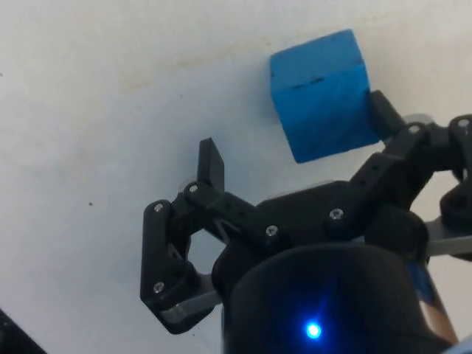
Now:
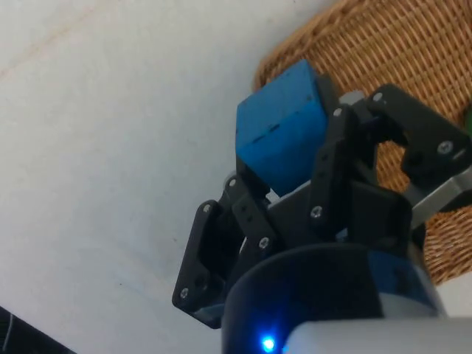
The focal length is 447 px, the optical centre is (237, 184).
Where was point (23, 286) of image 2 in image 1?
[65, 313]
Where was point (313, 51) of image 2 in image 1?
out of view
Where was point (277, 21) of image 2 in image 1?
out of view
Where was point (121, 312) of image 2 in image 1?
out of view
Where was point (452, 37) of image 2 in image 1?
out of view
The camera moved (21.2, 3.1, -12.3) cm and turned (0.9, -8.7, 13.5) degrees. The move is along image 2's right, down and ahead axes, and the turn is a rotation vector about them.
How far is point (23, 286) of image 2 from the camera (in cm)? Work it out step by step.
Match in image 1: (65, 313)
Lens distortion: small
Without the rotation = (65, 313) rotated by (-0.9, 8.7, -13.5) degrees = (172, 343)
Parallax in x = 172 - 23 = 149 px
Pixels from centre = 172 - 237 = -65 px
Depth = (focal length × move right - pixels from centre × move ahead) / parallax = (447 × 21.2 - (-65) × (-12.3)) / 149 = (9476.4 - 799.5) / 149 = 8676.9 / 149 = 58.2 cm
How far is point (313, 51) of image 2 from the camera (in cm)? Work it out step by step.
Match in image 1: out of view, so can't triangulate
Depth by eye ≈ 36.6 cm
